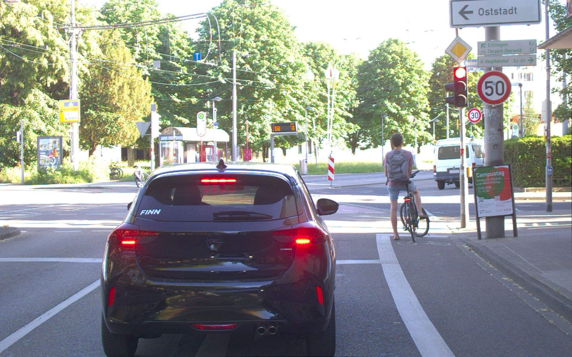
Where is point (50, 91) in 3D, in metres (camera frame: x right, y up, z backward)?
(-13.76, 4.88, -60.21)

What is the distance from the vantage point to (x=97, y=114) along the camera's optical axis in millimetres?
63077

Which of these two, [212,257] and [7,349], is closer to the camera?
[212,257]

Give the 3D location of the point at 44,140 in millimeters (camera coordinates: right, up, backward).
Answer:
(-14029, 1998, -59758)

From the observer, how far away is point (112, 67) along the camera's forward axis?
63814mm

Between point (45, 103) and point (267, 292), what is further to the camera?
point (45, 103)

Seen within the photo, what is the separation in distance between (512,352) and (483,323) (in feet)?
4.32

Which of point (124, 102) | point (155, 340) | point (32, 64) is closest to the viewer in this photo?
point (155, 340)

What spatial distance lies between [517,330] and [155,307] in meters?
3.50

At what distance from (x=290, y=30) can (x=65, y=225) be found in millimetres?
56002

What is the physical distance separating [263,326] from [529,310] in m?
4.04

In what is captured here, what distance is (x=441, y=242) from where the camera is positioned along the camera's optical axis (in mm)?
17349

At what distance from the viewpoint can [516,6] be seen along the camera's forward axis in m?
17.3

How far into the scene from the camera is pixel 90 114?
5477 centimetres

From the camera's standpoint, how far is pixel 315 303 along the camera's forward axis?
703cm

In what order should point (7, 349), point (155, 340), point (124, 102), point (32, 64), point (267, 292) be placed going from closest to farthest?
1. point (267, 292)
2. point (155, 340)
3. point (7, 349)
4. point (32, 64)
5. point (124, 102)

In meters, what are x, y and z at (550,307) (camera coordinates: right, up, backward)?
(2.64, -1.31, -10.10)

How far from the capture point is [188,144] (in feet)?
194

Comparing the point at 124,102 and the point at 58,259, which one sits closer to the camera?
the point at 58,259

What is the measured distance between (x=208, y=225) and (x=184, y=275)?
1.23 feet

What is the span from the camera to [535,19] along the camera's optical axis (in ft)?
56.7

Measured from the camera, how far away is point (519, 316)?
958 centimetres

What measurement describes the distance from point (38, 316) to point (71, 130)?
5268 cm
